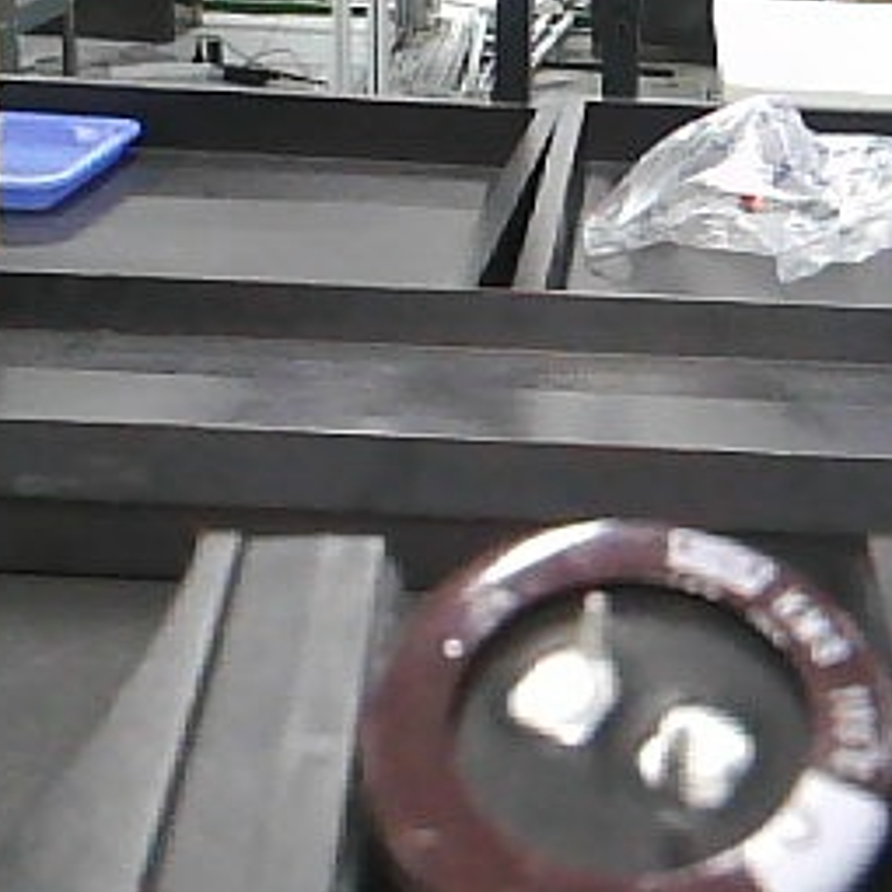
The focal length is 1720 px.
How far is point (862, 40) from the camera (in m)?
2.220
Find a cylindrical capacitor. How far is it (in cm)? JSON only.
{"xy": [634, 736], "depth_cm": 8.8}
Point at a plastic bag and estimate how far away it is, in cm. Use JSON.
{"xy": [743, 180], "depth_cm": 151.9}
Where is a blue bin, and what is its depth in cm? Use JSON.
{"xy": [50, 152], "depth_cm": 167.3}
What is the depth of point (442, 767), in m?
0.086
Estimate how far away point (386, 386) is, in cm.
98.0
